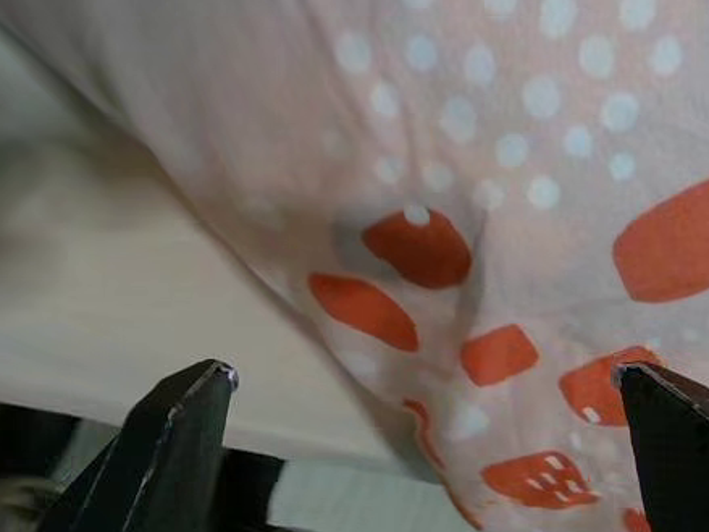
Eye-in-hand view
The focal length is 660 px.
what is distance of the spot at pixel (380, 173) to the camera
(in cm) Tell me briefly.
15.5 cm or so.

So how far away from us is the spot at pixel (172, 167) in this picture? (in cm) Tell me briefly.
Close to 18.7 cm.

In three-dimensional space, how far apart are the spot at pixel (172, 167) and the spot at pixel (535, 7)? (in cm) Tell me briefly.
Close to 10.6 cm.

At what distance from the camera does the spot at pixel (351, 291) appear? (in cm) Tell me briefly.
Estimated at 19.6 cm.

